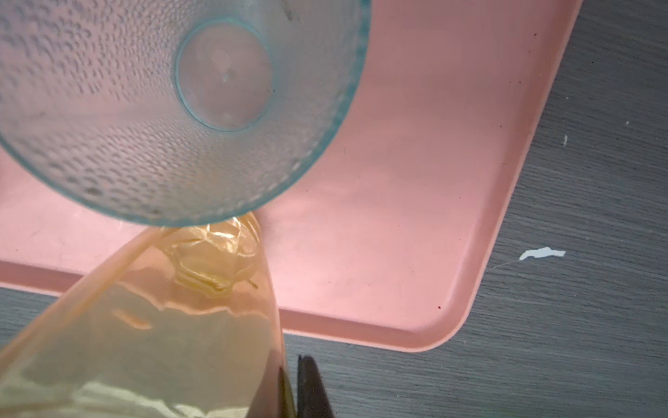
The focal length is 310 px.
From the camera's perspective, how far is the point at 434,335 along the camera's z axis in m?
0.224

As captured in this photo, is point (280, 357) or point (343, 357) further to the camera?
point (343, 357)

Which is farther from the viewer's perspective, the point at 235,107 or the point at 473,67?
the point at 473,67

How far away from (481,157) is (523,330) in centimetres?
13.0

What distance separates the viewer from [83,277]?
165 mm

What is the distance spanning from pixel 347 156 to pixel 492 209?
0.099m

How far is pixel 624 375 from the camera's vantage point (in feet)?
0.928

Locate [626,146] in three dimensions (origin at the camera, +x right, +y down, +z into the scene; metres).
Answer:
(0.188, -0.039, 0.228)

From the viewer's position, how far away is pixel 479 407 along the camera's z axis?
262mm

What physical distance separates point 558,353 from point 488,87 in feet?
0.644

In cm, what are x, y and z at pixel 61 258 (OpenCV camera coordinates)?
(-15.8, 2.7, 16.2)

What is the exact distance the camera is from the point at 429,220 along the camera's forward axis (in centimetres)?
20.8

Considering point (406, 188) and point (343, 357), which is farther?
point (343, 357)

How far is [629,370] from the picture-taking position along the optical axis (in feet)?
0.928

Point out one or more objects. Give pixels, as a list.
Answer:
- teal tumbler [155, 55]

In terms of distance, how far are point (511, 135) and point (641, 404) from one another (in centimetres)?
25.1

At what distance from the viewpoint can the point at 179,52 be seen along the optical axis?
0.146 m

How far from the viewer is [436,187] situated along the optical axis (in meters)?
0.203
